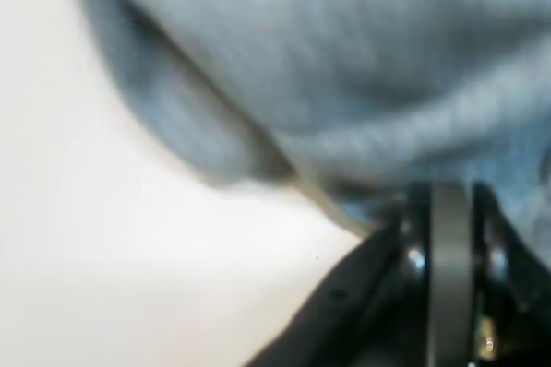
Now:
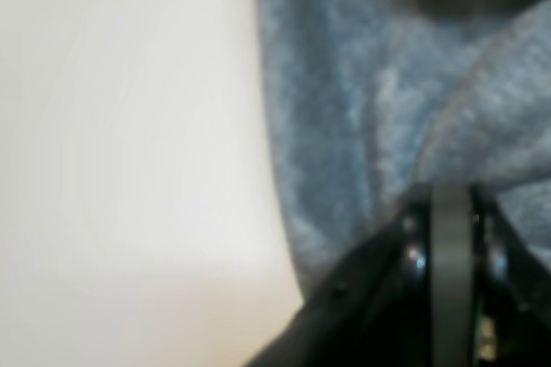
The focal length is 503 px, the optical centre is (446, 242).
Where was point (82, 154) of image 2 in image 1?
out of view
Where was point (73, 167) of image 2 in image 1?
out of view
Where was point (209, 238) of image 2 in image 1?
out of view
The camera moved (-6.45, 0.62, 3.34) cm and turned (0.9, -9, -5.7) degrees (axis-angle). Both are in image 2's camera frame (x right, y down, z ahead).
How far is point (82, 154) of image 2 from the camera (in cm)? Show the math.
In image 1: out of view, so can't triangulate
Estimated depth ≈ 15.6 cm
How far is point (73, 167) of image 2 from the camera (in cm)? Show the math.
In image 1: out of view, so can't triangulate
Estimated depth ≈ 15.6 cm
